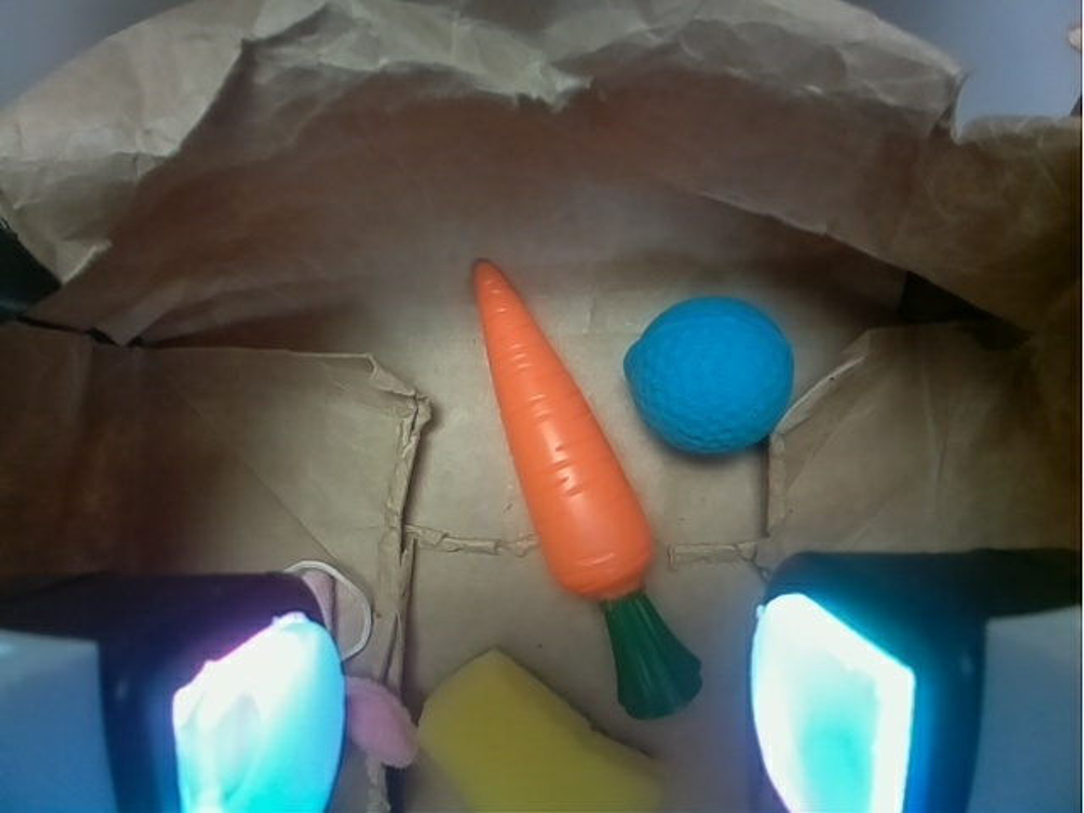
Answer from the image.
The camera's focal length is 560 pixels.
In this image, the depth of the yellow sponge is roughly 5.2 inches.
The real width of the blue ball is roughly 1.6 inches.
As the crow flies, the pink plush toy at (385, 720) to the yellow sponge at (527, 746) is 1.4 inches.
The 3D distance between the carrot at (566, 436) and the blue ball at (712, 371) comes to 1.5 inches.
